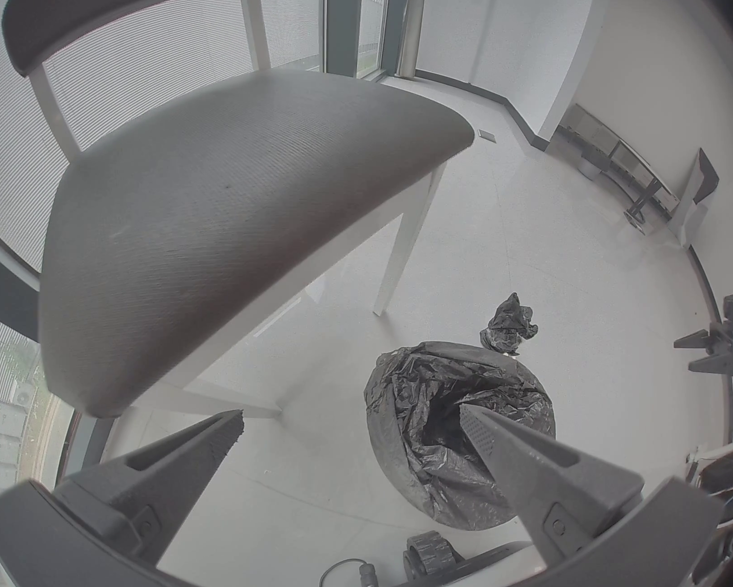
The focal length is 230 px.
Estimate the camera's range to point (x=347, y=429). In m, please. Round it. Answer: 0.43 metres
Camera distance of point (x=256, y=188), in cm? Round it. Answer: 10 centimetres
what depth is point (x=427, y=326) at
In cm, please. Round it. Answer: 56 centimetres
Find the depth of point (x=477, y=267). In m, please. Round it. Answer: 0.68 metres
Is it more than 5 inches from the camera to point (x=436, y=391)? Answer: yes
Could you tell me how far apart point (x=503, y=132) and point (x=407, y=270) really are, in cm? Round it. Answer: 164 centimetres
